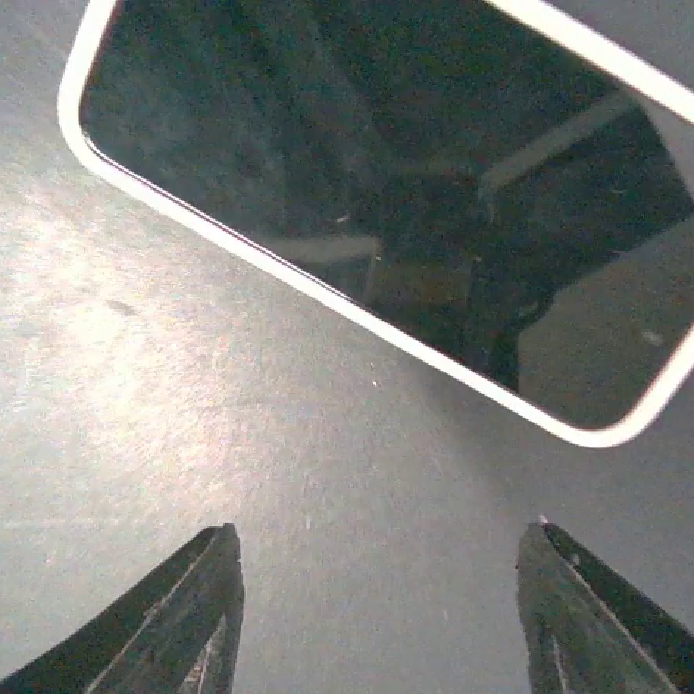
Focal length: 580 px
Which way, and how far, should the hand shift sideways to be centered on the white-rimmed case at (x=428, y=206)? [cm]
That's 1.0 cm right.
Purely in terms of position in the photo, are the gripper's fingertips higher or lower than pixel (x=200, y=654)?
The gripper's fingertips are higher in the photo.
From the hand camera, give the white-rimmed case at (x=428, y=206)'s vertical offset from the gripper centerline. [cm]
Roughly 4.5 cm up.
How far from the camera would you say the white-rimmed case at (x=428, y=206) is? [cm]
About 12.9 cm from the camera.
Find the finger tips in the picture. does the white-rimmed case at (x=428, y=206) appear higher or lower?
The white-rimmed case at (x=428, y=206) is higher in the picture.
